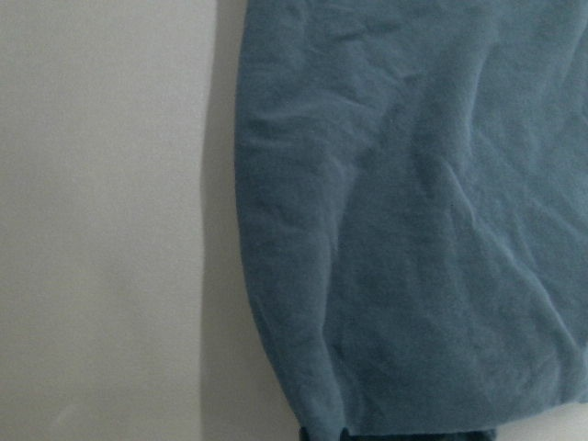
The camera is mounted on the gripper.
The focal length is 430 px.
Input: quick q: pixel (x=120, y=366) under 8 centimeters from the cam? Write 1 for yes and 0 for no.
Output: 0
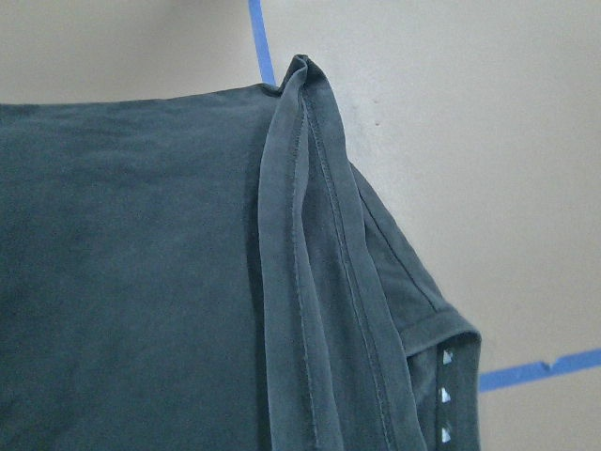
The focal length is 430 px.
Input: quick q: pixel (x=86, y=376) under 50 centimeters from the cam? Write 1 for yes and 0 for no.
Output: 1
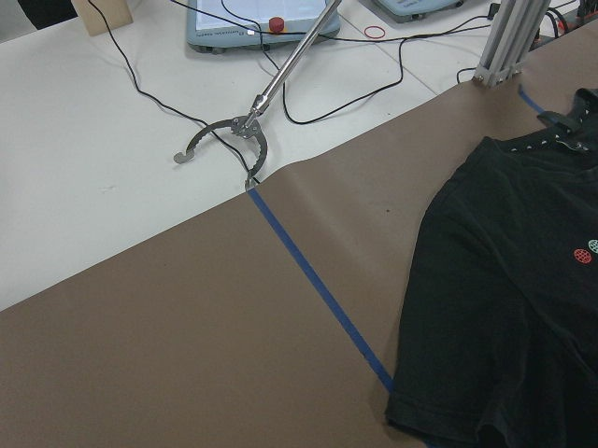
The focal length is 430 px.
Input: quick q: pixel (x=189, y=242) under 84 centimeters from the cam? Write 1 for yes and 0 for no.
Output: 1
